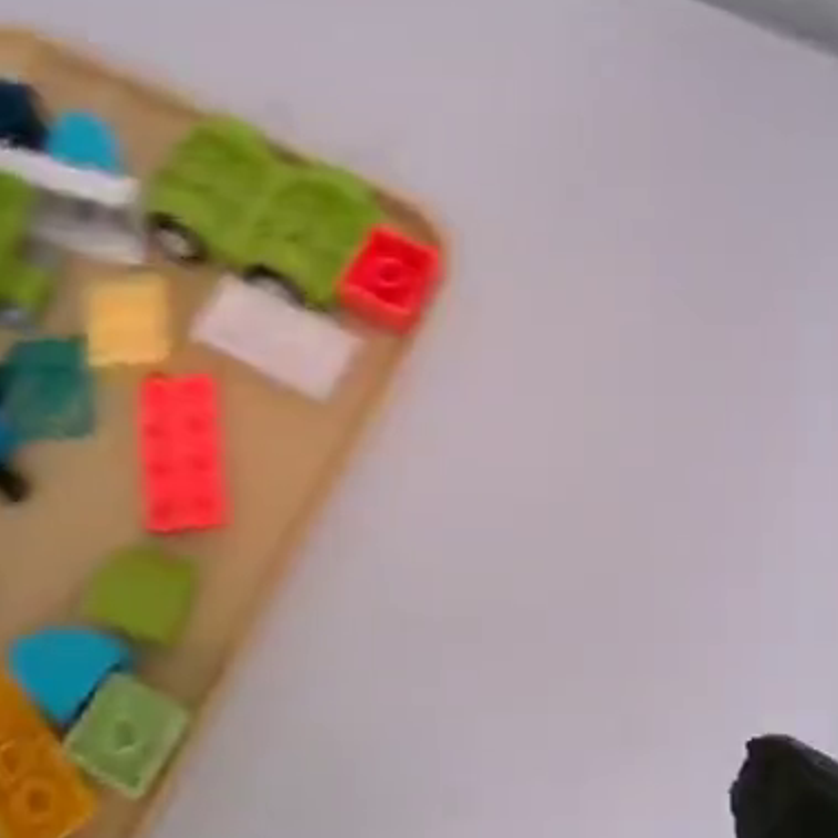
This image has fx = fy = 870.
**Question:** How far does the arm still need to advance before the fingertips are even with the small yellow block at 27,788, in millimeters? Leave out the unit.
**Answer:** 149

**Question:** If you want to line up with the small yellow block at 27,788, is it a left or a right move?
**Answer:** left

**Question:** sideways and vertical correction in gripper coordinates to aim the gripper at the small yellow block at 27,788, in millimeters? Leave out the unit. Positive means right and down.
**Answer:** -101, 155

